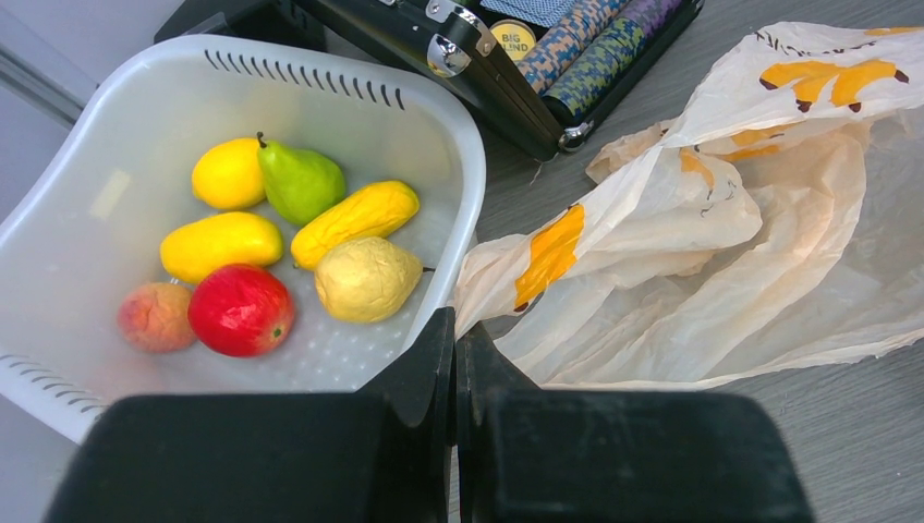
Ignore everything else; how wide is the green pear? Give it in centimeters. 7 centimeters.
Which one is deeper in the image, the yellow fruit @ (376, 209) or the plastic bag? The yellow fruit.
